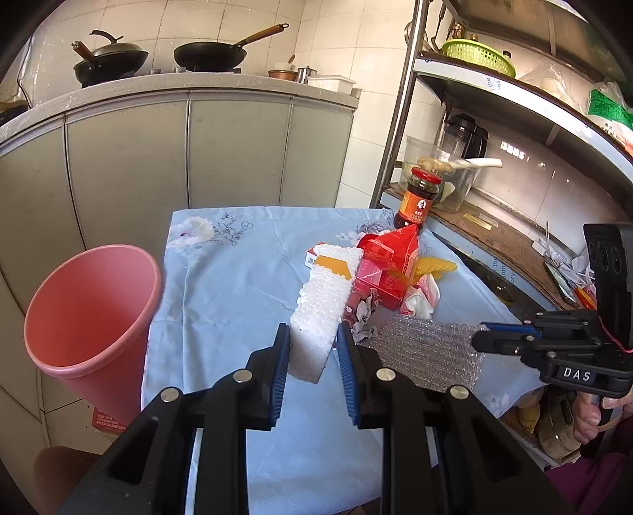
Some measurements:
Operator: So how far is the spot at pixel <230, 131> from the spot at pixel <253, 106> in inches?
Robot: 4.6 in
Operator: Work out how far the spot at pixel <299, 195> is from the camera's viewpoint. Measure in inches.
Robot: 41.7 in
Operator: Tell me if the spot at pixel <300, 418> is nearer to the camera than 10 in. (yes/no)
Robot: yes
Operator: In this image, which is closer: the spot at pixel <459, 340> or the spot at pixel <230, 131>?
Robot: the spot at pixel <459, 340>
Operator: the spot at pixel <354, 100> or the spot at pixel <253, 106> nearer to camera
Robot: the spot at pixel <253, 106>
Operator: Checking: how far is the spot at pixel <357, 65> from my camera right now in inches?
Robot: 33.5 in
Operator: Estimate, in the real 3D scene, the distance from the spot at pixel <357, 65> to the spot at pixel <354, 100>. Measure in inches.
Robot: 8.1 in
